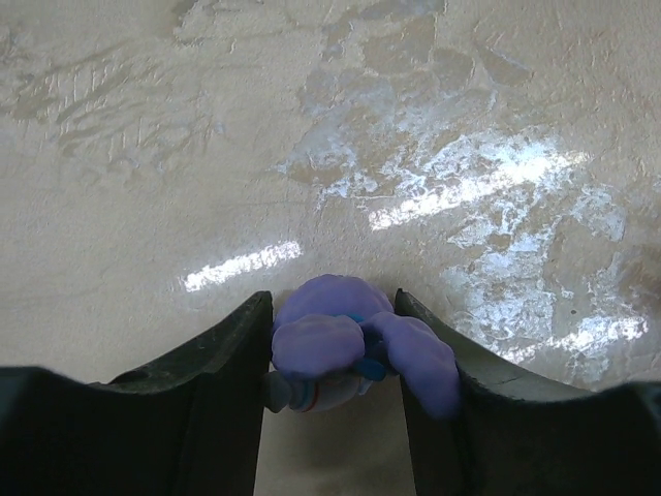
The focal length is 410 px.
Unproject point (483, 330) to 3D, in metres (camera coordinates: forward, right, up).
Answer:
(0.148, 0.053, -0.028)

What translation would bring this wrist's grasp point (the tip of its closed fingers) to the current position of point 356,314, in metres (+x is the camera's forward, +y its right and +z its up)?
(-0.025, 0.007, 0.000)

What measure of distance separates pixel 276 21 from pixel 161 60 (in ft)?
0.17

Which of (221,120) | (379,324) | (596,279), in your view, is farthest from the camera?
(221,120)

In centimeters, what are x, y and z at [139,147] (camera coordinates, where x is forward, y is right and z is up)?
(16.9, -8.3, 4.5)

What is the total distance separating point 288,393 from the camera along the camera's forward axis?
11.4 centimetres

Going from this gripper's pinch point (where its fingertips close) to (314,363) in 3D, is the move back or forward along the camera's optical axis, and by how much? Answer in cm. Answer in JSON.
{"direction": "back", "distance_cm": 4.5}

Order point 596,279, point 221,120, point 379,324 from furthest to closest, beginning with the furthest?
point 221,120
point 596,279
point 379,324

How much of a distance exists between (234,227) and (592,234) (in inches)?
5.25

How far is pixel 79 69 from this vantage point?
0.17 meters

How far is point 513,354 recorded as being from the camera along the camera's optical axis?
146mm

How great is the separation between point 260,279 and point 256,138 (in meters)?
0.06

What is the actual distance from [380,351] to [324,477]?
7.5 centimetres

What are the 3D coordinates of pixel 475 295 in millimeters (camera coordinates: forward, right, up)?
(149, 50, -15)

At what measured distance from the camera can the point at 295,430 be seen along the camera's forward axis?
15.6cm

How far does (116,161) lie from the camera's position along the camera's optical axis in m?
0.17

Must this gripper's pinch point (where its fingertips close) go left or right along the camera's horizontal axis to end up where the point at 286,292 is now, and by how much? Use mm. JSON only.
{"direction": "left", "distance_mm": 19}

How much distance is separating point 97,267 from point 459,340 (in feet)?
0.49

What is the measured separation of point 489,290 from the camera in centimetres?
14.8

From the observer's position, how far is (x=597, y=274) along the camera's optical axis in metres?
0.14

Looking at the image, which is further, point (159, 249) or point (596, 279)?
point (159, 249)

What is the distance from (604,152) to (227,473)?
157 millimetres

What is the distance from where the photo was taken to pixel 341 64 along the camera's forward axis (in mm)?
159

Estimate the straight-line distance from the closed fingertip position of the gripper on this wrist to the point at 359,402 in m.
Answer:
0.04

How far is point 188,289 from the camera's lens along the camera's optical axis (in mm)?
164

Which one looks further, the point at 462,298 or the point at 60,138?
the point at 60,138

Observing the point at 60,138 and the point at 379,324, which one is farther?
the point at 60,138
